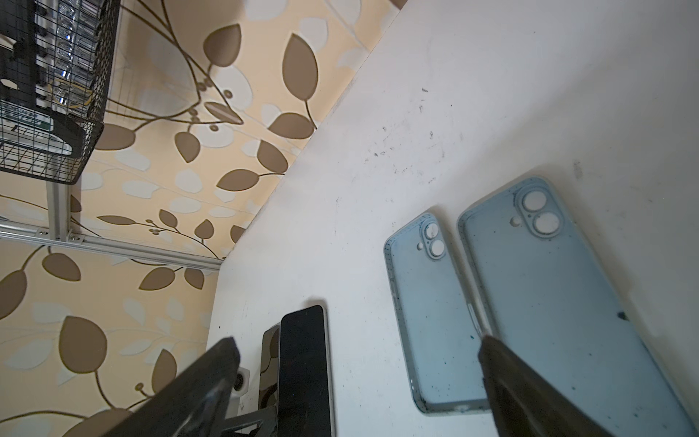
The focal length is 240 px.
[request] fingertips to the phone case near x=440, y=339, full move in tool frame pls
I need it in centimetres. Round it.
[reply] Using the gripper's own axes, the move from the fingertips to the phone case near x=440, y=339 is 7 cm right, 9 cm down and 8 cm forward.
